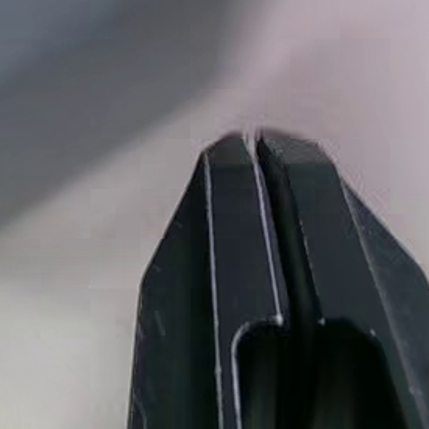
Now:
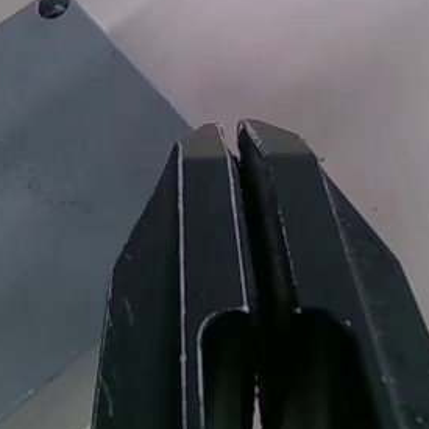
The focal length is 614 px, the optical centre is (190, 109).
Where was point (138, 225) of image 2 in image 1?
on the gripper
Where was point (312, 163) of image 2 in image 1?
on the gripper
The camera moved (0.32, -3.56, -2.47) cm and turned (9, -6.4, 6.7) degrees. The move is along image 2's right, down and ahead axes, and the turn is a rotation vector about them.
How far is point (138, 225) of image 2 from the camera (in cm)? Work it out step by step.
Same point in image 1: it moves with the camera, so can't triangulate
Depth by eye ≈ 7.6 cm
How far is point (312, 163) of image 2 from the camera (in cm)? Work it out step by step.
Same point in image 1: it moves with the camera, so can't triangulate
Depth by eye ≈ 8.2 cm
